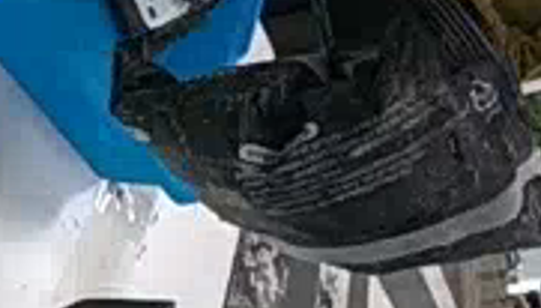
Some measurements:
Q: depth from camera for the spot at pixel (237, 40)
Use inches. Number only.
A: 26.2
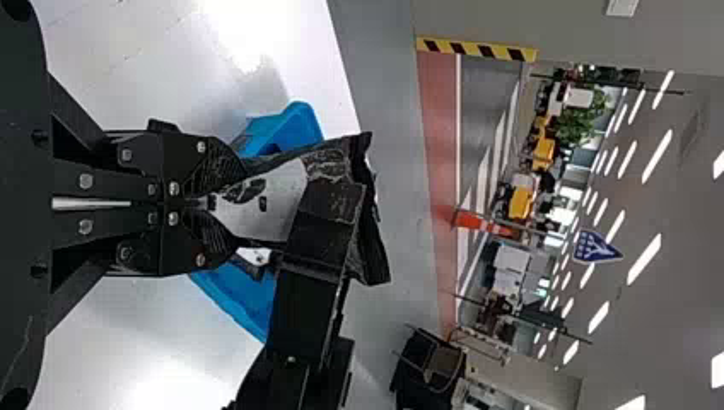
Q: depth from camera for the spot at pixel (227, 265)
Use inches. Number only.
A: 19.2
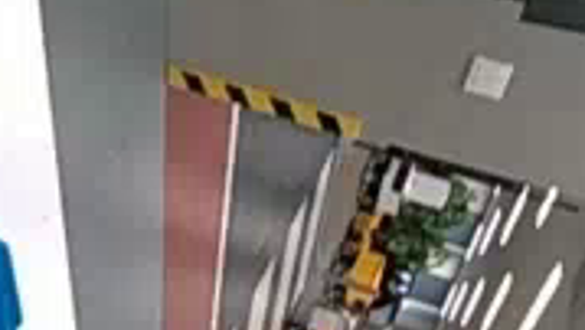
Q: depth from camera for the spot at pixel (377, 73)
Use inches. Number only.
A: 101.6
